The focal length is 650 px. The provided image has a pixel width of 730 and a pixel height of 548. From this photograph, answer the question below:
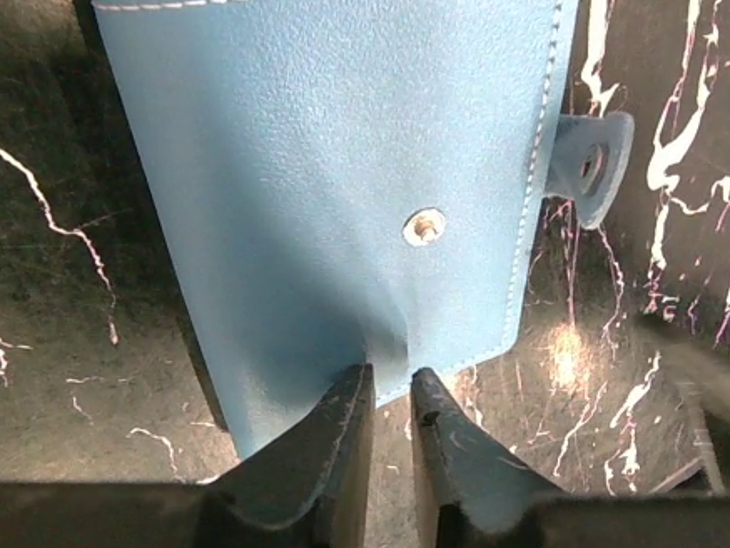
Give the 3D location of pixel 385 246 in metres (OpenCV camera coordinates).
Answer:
(0.004, -0.005, 0.125)

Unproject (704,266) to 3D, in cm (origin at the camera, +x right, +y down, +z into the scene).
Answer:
(12.4, -0.3, 23.2)

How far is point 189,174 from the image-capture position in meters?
0.104

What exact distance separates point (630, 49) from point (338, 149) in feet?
0.329

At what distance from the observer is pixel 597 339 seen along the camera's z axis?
0.714 ft

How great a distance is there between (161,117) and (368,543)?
0.505ft

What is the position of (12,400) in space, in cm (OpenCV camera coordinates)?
(-6.7, 2.4, 12.5)

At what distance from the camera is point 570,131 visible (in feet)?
0.411

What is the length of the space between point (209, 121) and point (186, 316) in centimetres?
5.2

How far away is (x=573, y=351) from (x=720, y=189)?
2.94 inches

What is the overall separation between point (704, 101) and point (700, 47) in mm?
18

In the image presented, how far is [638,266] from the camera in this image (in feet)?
0.692

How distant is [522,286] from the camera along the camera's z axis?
0.496 feet

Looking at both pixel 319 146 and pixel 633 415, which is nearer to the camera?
pixel 319 146

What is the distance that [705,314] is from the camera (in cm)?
24.9

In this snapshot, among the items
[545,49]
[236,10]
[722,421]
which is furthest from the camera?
[722,421]

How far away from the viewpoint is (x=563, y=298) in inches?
7.78

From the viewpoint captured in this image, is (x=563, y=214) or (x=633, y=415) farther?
(x=633, y=415)

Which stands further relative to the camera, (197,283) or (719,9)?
(719,9)

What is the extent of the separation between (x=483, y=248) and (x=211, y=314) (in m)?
0.057

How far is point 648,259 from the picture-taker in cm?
21.2

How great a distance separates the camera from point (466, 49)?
0.340 ft

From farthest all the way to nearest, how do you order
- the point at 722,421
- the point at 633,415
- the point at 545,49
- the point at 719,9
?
the point at 633,415
the point at 719,9
the point at 722,421
the point at 545,49
